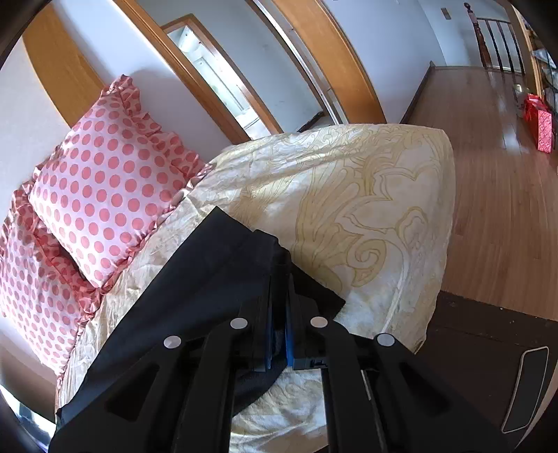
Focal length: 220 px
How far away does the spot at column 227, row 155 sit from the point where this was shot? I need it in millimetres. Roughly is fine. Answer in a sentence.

The spot at column 227, row 155 sits 428 mm from the camera.

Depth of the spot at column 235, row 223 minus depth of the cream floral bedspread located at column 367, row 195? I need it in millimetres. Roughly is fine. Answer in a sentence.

Along the optical axis, the spot at column 235, row 223 is offset behind the cream floral bedspread located at column 367, row 195 by 66 mm.

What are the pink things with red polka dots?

Pillows

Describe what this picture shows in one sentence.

A black gripper reaches down to dark clothing laid on a bed with a cream patterned cover, with pink polka-dot pillows to the left and a wooden floor to the right.

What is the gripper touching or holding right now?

The gripper is touching a piece of black cloth.

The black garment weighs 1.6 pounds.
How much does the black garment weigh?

The black garment weighs 1.6 pounds.

